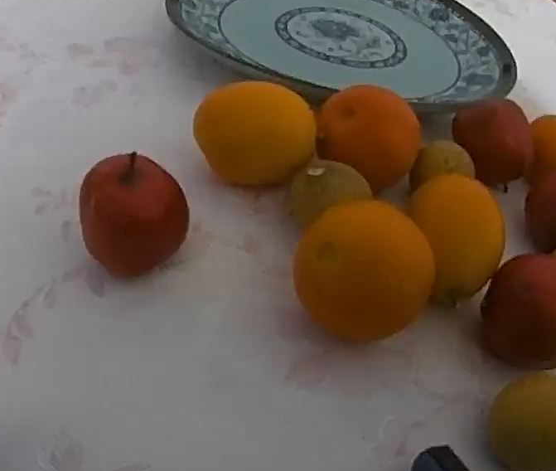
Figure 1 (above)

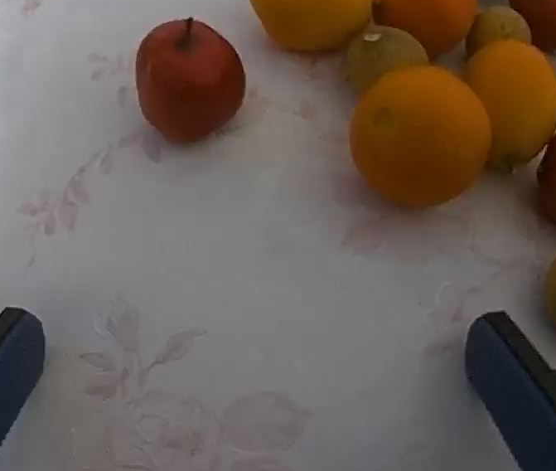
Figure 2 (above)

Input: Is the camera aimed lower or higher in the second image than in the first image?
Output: lower
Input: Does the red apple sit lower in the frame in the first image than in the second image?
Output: yes
